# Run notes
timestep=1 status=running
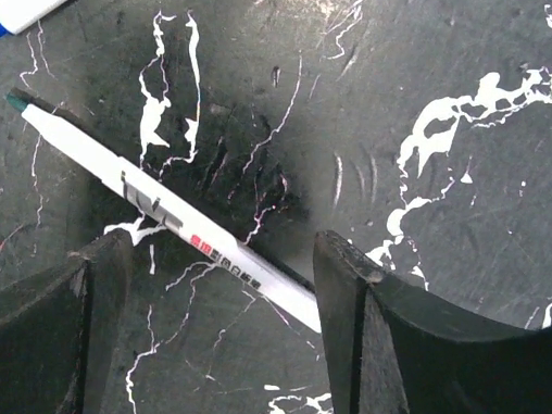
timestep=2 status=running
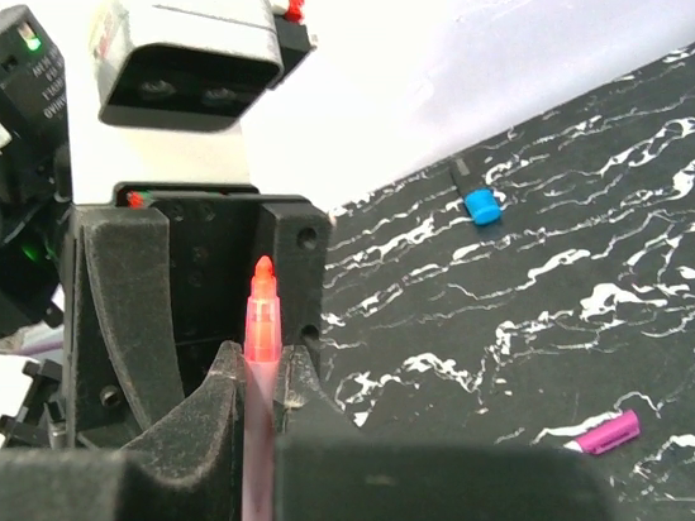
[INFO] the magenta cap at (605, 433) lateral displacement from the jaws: 21 centimetres right.
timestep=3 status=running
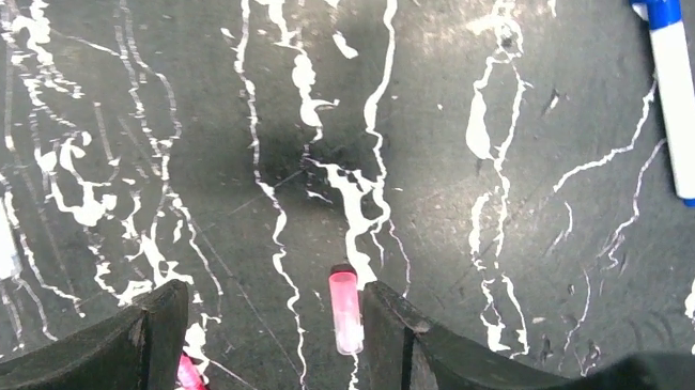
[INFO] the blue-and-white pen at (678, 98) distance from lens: 17 centimetres.
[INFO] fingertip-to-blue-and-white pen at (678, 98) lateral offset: 15 centimetres right.
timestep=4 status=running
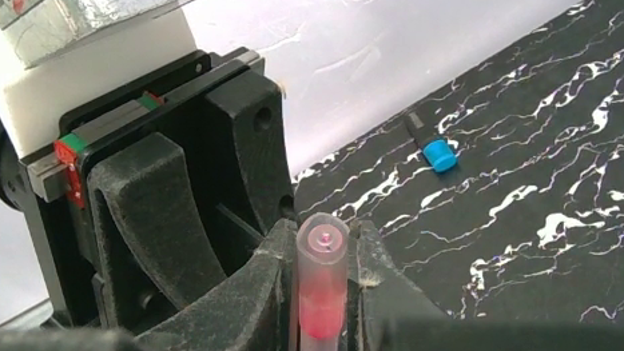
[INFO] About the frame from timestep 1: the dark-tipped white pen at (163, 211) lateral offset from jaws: 2 centimetres left.
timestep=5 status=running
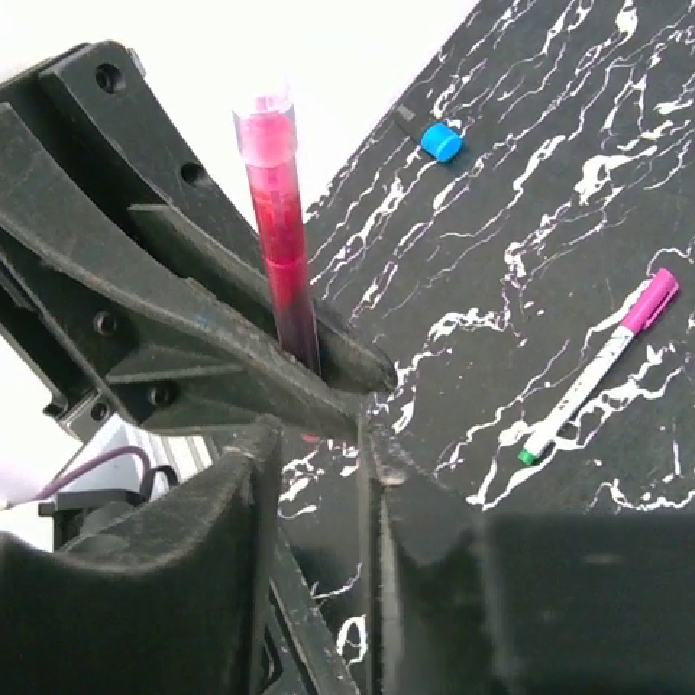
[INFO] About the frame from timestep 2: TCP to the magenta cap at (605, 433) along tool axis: 7 centimetres.
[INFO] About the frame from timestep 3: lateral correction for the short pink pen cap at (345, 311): Right.
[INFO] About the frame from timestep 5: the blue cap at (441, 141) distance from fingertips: 44 centimetres.
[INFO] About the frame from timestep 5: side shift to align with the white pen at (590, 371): 15 centimetres right.
